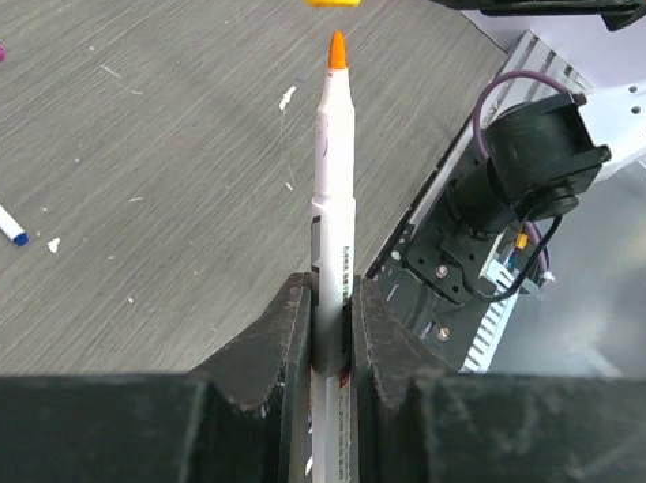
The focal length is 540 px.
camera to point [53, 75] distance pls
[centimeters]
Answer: Depth: 40.8cm.
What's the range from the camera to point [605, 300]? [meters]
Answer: It's about 0.554m away.
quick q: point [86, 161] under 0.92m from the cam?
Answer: Yes.
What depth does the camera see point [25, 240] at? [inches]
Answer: Point [25, 240] sits about 14.0in away.
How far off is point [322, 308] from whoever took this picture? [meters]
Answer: Depth: 0.126m.
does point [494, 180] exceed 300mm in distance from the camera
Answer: Yes.
